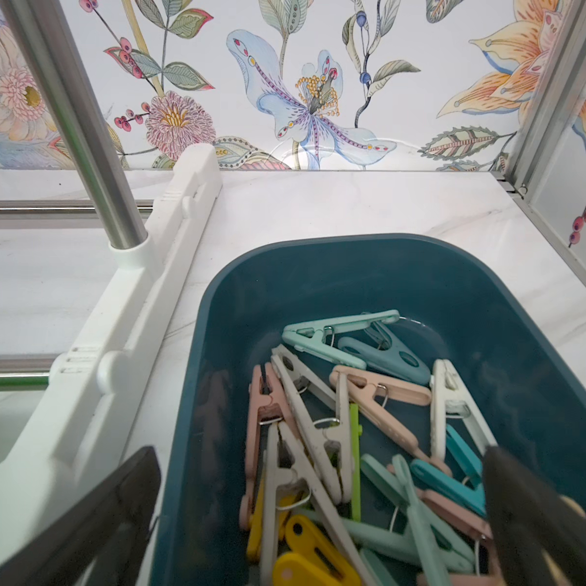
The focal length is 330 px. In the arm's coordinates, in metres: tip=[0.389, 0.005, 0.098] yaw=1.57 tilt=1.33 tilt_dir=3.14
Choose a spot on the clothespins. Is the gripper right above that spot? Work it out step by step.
Clothespins: at (344, 449)
Spot straight below the gripper: (318, 532)
Gap right in the image ≈ 0.011 m
Gap up in the image ≈ 0.030 m
Image right, in the arm's axes = (cos(yaw), sin(yaw)) = (cos(1.57), sin(1.57)) = (0.001, 1.000)
Image up, in the arm's axes = (-sin(yaw), cos(yaw)) = (-1.000, 0.001)
Move = gap right × image right + gap up × image up = 0.011 × (0.001, 1.000) + 0.030 × (-1.000, 0.001) = (-0.030, 0.011) m
Target = tip + move = (0.389, 0.005) + (-0.030, 0.011) = (0.359, 0.016) m
Length of the move = √((-0.030)² + 0.011²) = 0.032 m
Lined up (within 0.02 m)? 0.032 ≥ 0.02, so no
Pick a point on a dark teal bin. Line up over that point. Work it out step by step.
Dark teal bin: at (520, 315)
Spot straight below the gripper: (318, 532)
Gap right in the image ≈ 0.101 m
Gap up in the image ≈ 0.078 m
Image right, in the arm's axes = (cos(yaw), sin(yaw)) = (cos(1.57), sin(1.57)) = (0.001, 1.000)
Image up, in the arm's axes = (-sin(yaw), cos(yaw)) = (-1.000, 0.001)
Move = gap right × image right + gap up × image up = 0.101 × (0.001, 1.000) + 0.078 × (-1.000, 0.001) = (-0.078, 0.101) m
Target = tip + move = (0.389, 0.005) + (-0.078, 0.101) = (0.311, 0.106) m
Length of the move = √((-0.078)² + 0.101²) = 0.128 m
Lined up already (within 0.02 m)? 0.128 ≥ 0.02, so no
